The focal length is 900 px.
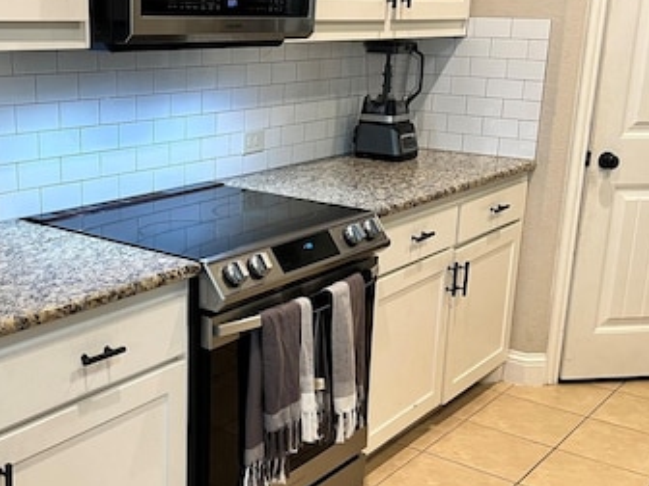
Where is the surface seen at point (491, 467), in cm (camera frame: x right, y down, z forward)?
(57, 78, 315)

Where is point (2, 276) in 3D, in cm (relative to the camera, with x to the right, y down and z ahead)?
(-68, 7, 183)

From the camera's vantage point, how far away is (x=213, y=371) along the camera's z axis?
2.09 meters

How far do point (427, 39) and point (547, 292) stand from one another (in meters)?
1.14

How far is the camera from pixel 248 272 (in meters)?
2.10

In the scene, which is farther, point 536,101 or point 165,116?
point 536,101

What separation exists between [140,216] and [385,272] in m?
0.79

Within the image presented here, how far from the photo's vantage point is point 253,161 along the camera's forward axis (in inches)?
124

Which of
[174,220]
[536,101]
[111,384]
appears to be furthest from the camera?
[536,101]

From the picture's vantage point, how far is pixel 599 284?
3825mm

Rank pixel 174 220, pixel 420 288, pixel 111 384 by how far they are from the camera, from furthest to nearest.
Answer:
pixel 420 288
pixel 174 220
pixel 111 384

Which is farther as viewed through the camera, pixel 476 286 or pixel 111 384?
pixel 476 286

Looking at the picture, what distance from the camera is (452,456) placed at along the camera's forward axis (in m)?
3.21

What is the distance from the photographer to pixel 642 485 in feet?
10.2

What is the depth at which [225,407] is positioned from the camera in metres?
2.14

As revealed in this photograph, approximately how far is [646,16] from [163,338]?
2453 millimetres

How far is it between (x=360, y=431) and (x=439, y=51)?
1.75m

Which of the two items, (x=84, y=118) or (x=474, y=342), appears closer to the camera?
(x=84, y=118)

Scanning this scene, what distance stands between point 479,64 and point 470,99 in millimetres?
141

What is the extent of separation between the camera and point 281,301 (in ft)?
7.34

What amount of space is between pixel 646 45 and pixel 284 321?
83.6 inches

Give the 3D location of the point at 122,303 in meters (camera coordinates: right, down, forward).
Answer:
(-0.43, 0.13, 1.86)

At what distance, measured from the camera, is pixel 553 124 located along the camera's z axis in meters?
3.61
